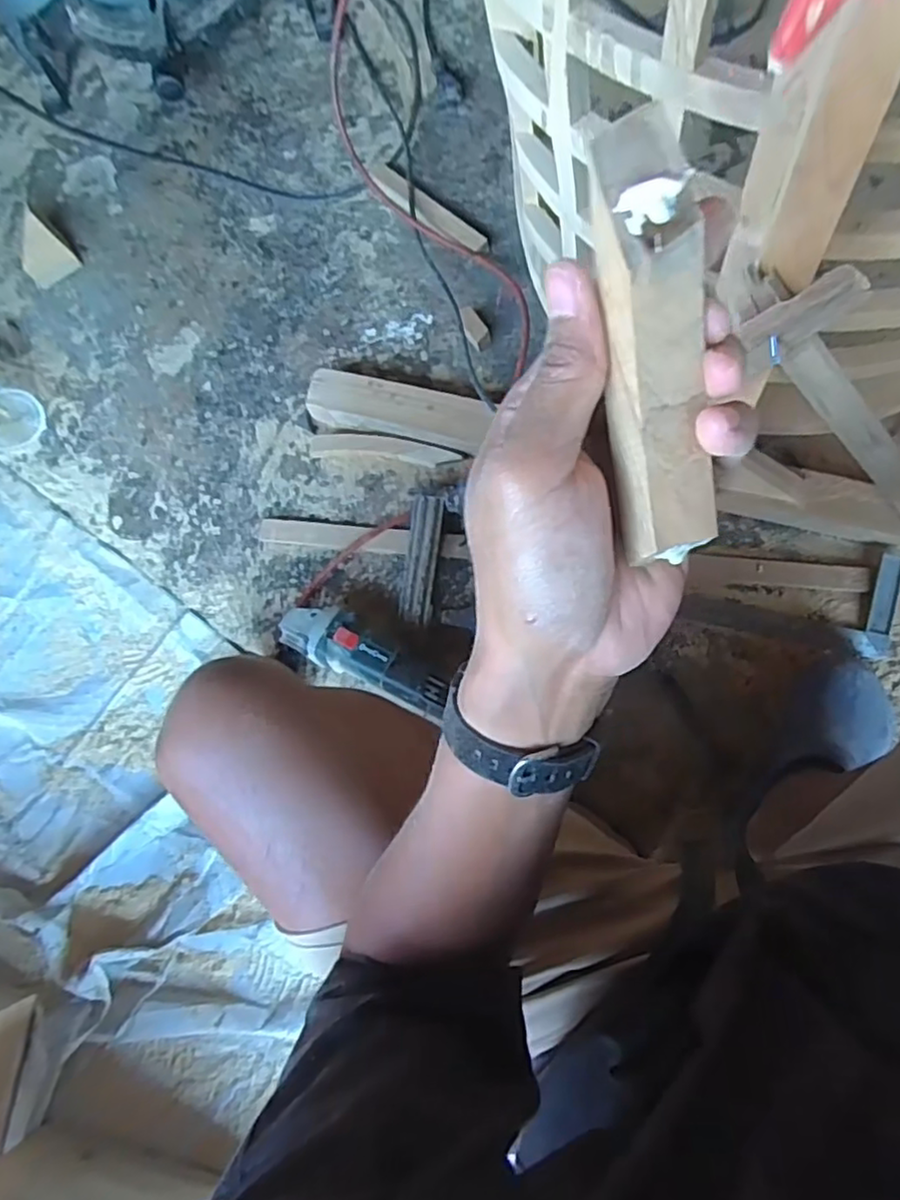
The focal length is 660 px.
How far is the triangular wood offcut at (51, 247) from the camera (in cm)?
90.5
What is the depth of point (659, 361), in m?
0.178
